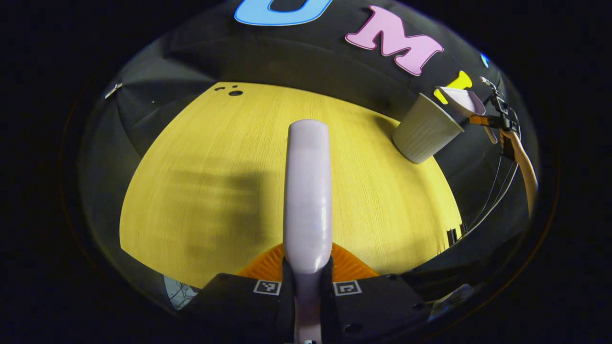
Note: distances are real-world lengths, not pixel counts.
The direct distance between the spot at pixel column 398, row 96 and the spot at pixel column 379, row 102 works out to 4.2 in.
Along the camera's viewing axis, the spot at pixel column 205, row 87 is 18.9 in out.
The spot at pixel column 266, row 189 sits 10.9 in from the camera.
